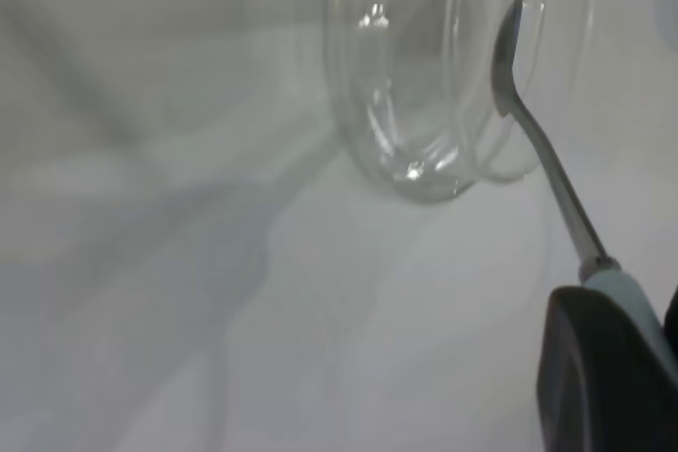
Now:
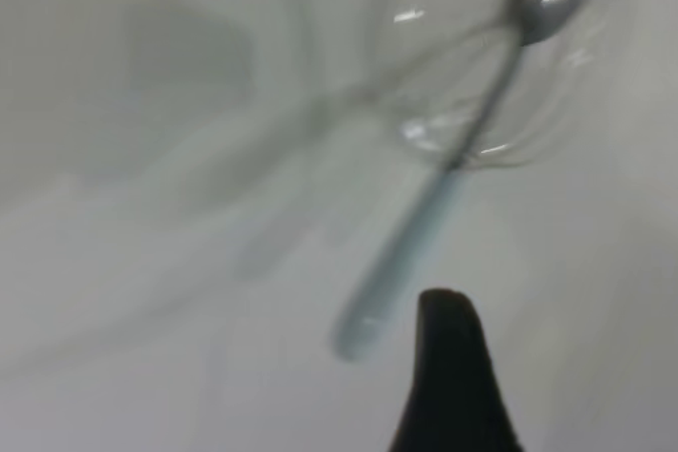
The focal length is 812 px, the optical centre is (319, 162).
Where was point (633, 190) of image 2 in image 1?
[566, 224]
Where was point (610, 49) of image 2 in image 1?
[561, 50]
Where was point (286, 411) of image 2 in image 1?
out of view
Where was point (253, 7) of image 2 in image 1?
out of view
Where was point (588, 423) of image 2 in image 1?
out of view
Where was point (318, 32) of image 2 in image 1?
out of view
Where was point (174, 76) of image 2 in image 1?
out of view
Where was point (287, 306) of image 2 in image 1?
[270, 346]
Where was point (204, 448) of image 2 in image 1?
out of view
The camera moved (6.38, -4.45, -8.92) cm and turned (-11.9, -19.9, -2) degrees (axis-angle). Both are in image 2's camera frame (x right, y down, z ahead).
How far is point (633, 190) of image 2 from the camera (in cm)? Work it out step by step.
Same point in image 1: (566, 224)
Lens distortion: small
With the camera's turn undone = (566, 224) rotated by (11.9, 19.9, 2) degrees = (930, 64)
Shift in x = 930 - 633 = 297 px
Pixels from centre = 930 - 319 = 611 px
Depth = (focal length * move right - pixels from centre * move ahead) / shift = (812 * 6.38 - 611 * (-8.92)) / 297 = (5180.56 - (-5450.12)) / 297 = 10630.68 / 297 = 35.8 cm
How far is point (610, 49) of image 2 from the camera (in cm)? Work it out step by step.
Same point in image 1: (561, 50)
Lens distortion: small
With the camera's turn undone = (561, 50) rotated by (11.9, 19.9, 2) degrees = (957, -157)
Shift in x = 957 - 610 = 347 px
Pixels from centre = 957 - 319 = 638 px
Depth = (focal length * move right - pixels from centre * move ahead) / shift = (812 * 6.38 - 638 * (-8.92)) / 347 = (5180.56 - (-5690.96)) / 347 = 10871.52 / 347 = 31.3 cm
